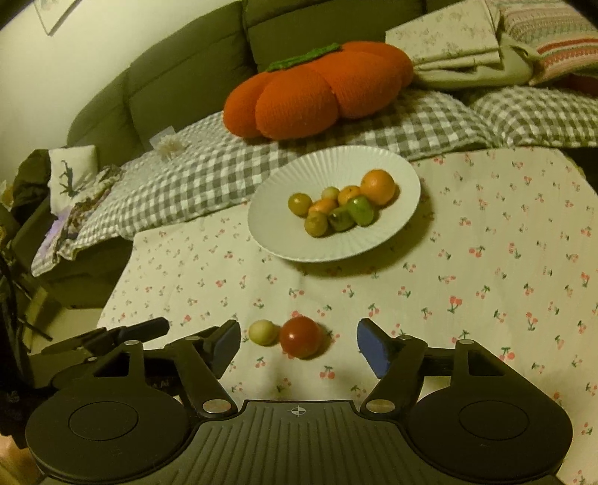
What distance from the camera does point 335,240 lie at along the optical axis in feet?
0.971

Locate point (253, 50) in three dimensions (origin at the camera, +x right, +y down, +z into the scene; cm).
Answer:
(-15.1, -67.8, 71.8)

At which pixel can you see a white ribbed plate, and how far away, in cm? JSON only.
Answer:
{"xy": [268, 228], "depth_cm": 32.5}

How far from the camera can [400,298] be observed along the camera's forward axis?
23.8 cm

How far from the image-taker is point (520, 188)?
0.845 feet

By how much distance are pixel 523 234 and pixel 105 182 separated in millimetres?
1135

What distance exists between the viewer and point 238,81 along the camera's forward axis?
75.8 centimetres

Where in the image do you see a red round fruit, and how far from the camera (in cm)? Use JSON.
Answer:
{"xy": [301, 336], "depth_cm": 22.6}

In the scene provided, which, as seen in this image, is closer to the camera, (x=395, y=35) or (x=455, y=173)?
(x=455, y=173)

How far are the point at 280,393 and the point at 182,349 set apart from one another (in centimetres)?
16.1

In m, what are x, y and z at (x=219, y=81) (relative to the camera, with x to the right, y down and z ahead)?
(-0.266, -0.582, 0.759)

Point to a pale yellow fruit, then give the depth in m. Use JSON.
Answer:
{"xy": [263, 332], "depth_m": 0.250}

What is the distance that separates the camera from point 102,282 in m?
0.757

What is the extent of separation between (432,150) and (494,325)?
0.824 ft

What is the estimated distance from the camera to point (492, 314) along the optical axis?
19.1 cm

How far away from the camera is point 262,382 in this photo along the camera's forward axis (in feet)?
0.757

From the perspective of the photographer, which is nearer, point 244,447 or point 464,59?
point 244,447

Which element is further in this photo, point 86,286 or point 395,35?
point 86,286

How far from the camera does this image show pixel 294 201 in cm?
33.6

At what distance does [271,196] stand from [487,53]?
48.0cm
